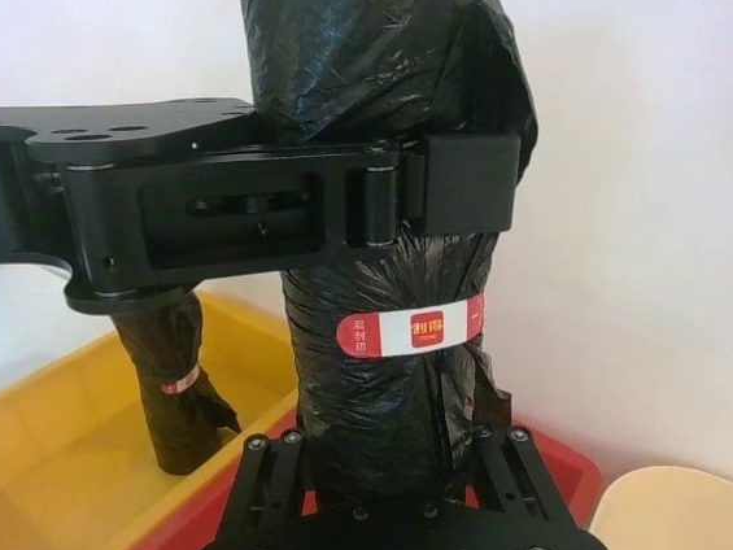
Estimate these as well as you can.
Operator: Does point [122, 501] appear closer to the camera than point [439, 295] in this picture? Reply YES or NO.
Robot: NO
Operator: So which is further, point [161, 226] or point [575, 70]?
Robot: point [575, 70]
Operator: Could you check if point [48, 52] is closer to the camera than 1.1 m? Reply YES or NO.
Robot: YES
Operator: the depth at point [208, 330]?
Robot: I'd say 0.452 m.
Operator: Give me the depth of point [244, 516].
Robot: That's 0.106 m.
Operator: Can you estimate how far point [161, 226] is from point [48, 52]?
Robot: I get 0.497 m.
